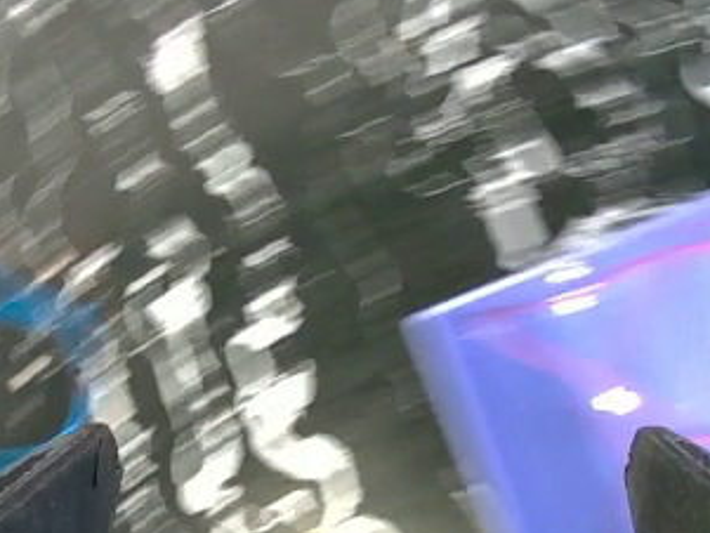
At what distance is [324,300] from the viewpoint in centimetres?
37.6

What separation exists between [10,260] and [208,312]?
0.102 metres

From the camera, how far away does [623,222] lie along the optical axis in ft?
1.133

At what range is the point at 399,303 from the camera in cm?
36.7

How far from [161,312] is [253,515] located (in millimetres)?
95

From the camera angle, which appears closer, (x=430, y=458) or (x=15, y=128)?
(x=430, y=458)

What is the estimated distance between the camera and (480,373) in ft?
1.143

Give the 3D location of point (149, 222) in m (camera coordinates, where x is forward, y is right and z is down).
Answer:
(0.405, -0.089, -0.018)

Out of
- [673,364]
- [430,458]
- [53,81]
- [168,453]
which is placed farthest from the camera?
[53,81]

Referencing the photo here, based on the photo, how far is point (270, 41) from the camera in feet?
1.310

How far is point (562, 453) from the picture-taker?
335mm

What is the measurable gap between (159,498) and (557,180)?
0.686 ft

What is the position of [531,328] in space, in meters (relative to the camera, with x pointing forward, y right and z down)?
(0.344, 0.066, 0.024)

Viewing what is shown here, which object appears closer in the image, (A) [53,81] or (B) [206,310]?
(B) [206,310]

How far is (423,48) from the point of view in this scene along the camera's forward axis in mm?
378

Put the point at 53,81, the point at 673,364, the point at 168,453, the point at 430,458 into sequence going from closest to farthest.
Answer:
the point at 673,364
the point at 430,458
the point at 168,453
the point at 53,81

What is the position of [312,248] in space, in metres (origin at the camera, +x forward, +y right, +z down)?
(0.381, -0.017, -0.007)

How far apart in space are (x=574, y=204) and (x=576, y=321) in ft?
0.150

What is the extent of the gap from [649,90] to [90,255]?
243 millimetres

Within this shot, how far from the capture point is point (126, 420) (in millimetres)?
395

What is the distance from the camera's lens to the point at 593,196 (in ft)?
1.148

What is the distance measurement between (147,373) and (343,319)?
0.090 meters

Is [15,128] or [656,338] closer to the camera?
[656,338]
